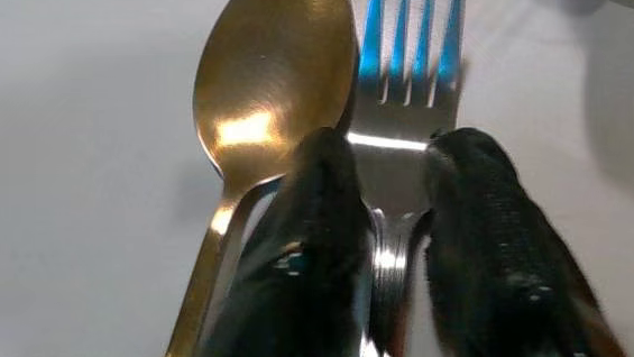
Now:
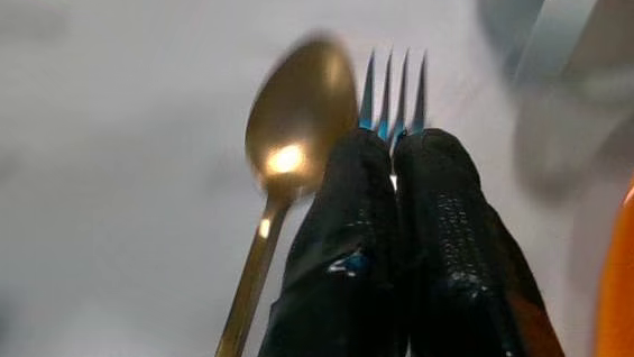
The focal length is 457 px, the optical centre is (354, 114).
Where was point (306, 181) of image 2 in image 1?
[280, 155]
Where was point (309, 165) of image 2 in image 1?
[284, 134]
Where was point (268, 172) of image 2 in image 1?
[226, 145]
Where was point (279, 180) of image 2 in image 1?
[241, 154]
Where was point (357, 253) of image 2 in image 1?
on the gripper
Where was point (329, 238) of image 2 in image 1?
on the gripper
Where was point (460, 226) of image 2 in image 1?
on the gripper
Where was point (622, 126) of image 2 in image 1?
out of view
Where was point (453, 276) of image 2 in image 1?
on the gripper
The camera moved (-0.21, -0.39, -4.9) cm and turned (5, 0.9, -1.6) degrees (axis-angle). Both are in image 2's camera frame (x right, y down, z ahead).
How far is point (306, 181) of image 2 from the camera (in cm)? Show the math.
Same point in image 1: (280, 155)
Lens distortion: small
With the camera's turn undone = (280, 155) rotated by (-5, -0.9, 1.6) degrees = (270, 194)
Parallax in x = 270 − 306 = -36 px
Pixels from centre = 270 − 354 = -84 px
Depth = (focal length × move right − pixels from centre × move ahead) / parallax = (457 × (-0.21) − (-84) × (-4.9)) / (-36) = (-95.97 − 411.6) / (-36) = -507.57 / (-36) = 14.1 cm
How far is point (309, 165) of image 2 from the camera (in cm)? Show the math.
Same point in image 1: (284, 134)
Lens distortion: small
With the camera's turn undone = (284, 134) rotated by (-5, -0.9, 1.6) degrees = (275, 172)
Parallax in x = 275 − 309 = -34 px
Pixels from centre = 275 − 354 = -79 px
Depth = (focal length × move right − pixels from centre × move ahead) / parallax = (457 × (-0.21) − (-79) × (-4.9)) / (-34) = (-95.97 − 387.1) / (-34) = -483.07 / (-34) = 14.2 cm
